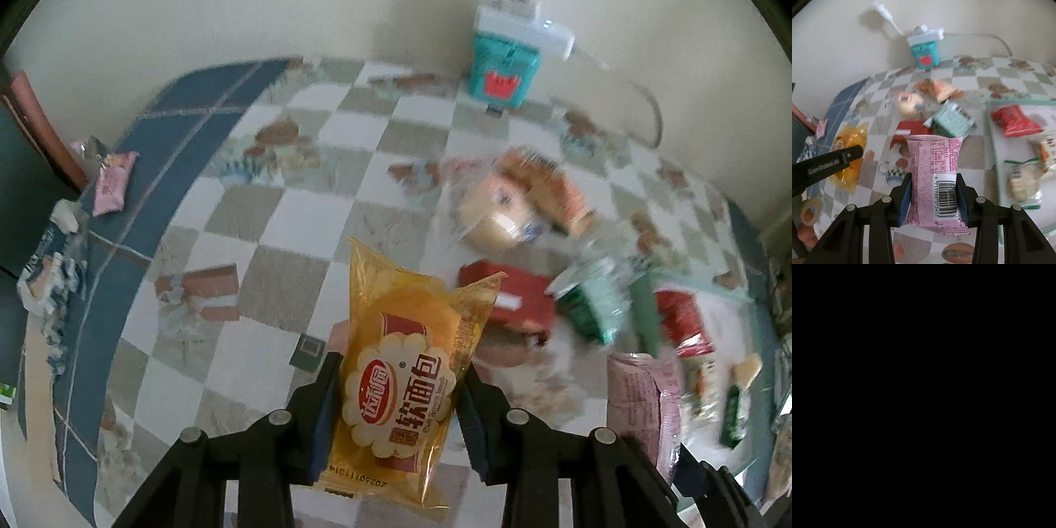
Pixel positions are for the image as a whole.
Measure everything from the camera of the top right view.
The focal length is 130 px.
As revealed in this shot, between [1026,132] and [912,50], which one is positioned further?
[912,50]

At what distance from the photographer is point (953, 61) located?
369 millimetres

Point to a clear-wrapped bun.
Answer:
(910,103)

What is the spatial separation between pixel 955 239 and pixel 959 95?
279mm

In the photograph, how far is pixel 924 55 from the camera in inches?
13.58

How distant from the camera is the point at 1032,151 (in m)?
0.149

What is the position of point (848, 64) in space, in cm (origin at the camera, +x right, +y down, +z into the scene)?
(-37.7, -34.0, 47.0)

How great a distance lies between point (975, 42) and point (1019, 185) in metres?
0.439

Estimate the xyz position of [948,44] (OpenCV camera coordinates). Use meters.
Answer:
(0.079, -0.313, 0.355)

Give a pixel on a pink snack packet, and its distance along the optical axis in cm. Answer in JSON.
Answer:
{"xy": [935, 176], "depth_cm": 9.7}

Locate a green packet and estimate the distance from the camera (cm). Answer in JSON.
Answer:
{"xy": [952, 122], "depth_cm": 19.8}

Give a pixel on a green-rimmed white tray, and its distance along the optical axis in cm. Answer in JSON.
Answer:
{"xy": [991, 142], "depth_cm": 18.9}

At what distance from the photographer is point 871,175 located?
0.229m

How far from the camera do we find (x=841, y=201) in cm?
21.6

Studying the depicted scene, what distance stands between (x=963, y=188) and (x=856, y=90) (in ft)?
1.900

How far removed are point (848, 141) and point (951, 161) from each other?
138mm

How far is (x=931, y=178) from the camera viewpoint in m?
0.097

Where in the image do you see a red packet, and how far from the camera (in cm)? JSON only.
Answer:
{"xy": [1013, 120], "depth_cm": 14.7}

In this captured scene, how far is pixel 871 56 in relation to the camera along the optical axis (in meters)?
0.433

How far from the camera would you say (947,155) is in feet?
0.345

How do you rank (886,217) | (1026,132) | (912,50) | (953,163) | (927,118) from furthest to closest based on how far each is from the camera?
(912,50) → (927,118) → (1026,132) → (953,163) → (886,217)

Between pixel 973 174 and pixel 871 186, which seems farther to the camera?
pixel 871 186

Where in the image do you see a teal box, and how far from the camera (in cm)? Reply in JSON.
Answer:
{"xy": [925, 53], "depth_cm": 33.5}
